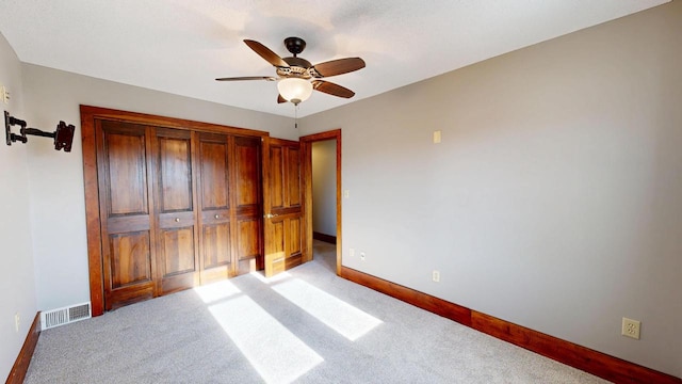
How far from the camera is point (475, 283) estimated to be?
2.38 metres

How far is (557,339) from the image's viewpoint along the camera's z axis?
6.38 ft

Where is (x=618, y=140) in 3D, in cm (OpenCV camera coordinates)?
(190, -35, 170)

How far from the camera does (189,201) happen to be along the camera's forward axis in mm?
3229

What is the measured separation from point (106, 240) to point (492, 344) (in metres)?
3.95

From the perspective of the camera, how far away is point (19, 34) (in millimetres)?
1826

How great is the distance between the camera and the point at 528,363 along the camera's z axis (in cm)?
191

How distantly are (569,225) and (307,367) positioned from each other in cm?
226

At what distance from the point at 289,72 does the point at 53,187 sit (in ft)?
8.52

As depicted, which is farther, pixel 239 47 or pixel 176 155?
pixel 176 155

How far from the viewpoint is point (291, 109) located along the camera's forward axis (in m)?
3.77

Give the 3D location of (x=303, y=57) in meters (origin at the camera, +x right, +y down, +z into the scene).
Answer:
(-0.33, -1.19, 2.19)

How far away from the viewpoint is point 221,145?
3.45 meters

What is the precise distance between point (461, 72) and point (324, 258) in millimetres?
3487

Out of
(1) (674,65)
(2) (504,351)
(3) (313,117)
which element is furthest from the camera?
(3) (313,117)

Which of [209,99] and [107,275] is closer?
[107,275]

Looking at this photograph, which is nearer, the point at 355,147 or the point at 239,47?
the point at 239,47

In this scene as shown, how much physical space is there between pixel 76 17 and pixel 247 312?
9.04ft

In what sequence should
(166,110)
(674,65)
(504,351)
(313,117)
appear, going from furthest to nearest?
(313,117), (166,110), (504,351), (674,65)

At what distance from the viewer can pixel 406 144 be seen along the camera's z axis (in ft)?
9.43

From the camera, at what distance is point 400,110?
9.58 ft

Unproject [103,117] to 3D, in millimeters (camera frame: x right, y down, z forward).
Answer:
(-2504, -782, 2623)

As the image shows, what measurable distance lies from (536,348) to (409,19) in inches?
107
